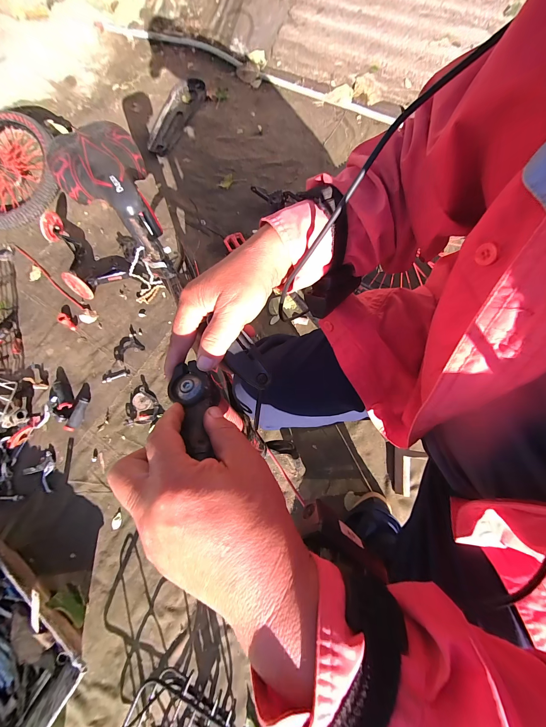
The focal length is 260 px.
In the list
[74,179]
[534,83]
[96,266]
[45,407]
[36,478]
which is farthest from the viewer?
[96,266]

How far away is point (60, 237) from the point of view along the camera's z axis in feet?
3.272

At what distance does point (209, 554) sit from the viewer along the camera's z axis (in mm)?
138

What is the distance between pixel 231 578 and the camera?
13.6 centimetres

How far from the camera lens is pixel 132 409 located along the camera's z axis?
2.653 ft

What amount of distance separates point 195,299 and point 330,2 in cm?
166.9

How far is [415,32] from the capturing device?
98.9 centimetres

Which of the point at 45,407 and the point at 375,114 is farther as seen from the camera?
the point at 375,114

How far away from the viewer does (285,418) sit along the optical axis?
1.173 ft

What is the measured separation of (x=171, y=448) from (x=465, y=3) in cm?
172.4

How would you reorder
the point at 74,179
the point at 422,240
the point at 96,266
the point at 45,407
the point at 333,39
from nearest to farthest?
the point at 422,240, the point at 74,179, the point at 45,407, the point at 96,266, the point at 333,39

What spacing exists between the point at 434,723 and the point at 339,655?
44mm

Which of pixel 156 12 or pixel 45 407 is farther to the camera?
pixel 156 12

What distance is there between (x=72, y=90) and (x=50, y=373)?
4.683 feet

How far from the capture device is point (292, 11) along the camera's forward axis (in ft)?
3.724

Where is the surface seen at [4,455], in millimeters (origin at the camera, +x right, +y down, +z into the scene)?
(-794, 273, 771)

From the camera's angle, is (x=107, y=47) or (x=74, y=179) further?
(x=107, y=47)

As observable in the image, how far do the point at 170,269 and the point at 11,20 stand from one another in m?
1.888

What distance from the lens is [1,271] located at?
1.003 meters

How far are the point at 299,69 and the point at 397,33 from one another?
394mm

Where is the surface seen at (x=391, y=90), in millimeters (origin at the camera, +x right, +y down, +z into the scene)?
(472, -1089, 1042)

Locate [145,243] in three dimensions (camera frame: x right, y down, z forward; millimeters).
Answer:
(-258, -242, 528)

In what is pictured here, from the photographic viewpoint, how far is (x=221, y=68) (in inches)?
48.56
